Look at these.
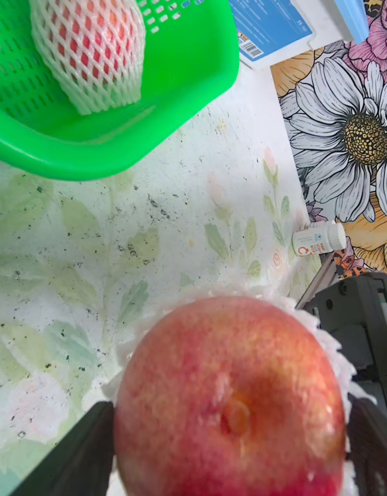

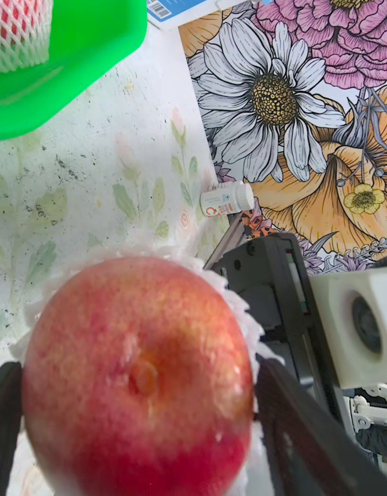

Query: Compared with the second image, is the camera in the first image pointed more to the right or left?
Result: Left
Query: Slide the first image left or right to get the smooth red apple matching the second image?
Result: Left
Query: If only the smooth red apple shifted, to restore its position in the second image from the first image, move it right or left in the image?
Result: Left
